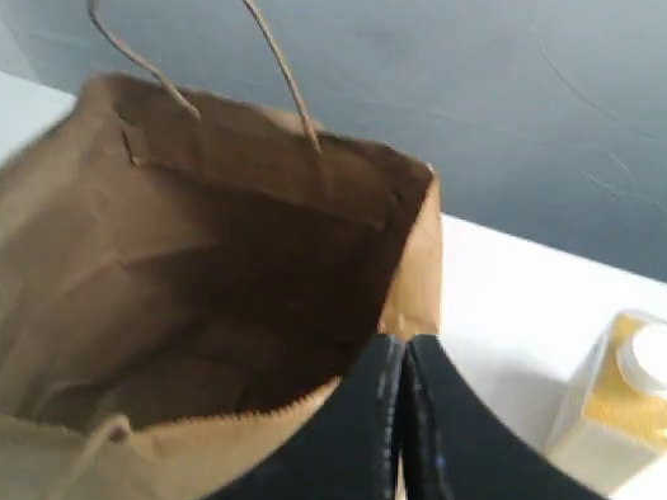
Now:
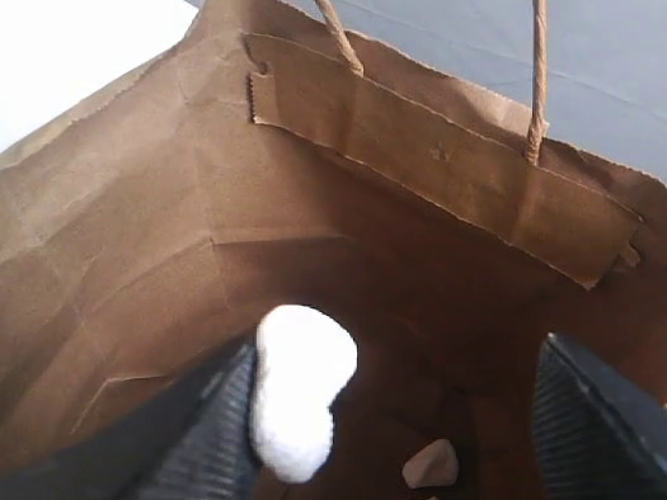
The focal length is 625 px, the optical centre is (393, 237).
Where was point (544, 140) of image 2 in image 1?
[320, 136]
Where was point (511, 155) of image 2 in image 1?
[305, 150]
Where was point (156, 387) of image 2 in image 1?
[93, 394]
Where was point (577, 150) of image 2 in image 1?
[338, 138]
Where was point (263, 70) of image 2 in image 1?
[133, 125]
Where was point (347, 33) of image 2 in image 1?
[180, 91]
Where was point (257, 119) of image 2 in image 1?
[136, 160]
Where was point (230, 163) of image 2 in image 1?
[121, 196]
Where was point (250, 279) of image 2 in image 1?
[157, 292]
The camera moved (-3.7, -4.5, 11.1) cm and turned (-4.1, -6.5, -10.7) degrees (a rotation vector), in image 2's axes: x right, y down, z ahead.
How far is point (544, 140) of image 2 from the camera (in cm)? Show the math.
Same point in image 1: (320, 136)
Lens distortion: small
Corrected for the turn = (320, 136) rotated by (4.1, 6.5, 10.7) degrees = (415, 85)
Disparity in x = 415 - 544 = -129 px
Pixels from centre = 415 - 393 = 22 px
Depth = (focal length * move right - pixels from centre * move ahead) / disparity = (625 * (-3.7) - 22 * 11.1) / (-129) = (-2312.5 - 244.2) / (-129) = -2556.7 / (-129) = 19.8 cm
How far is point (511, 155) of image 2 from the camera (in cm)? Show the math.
Same point in image 1: (305, 150)
Lens distortion: small
Corrected for the turn = (305, 150) rotated by (4.1, 6.5, 10.7) degrees = (397, 97)
Disparity in x = 397 - 511 = -114 px
Pixels from centre = 397 - 393 = 4 px
Depth = (focal length * move right - pixels from centre * move ahead) / disparity = (625 * (-3.7) - 4 * 11.1) / (-114) = (-2312.5 - 44.4) / (-114) = -2356.9 / (-114) = 20.7 cm
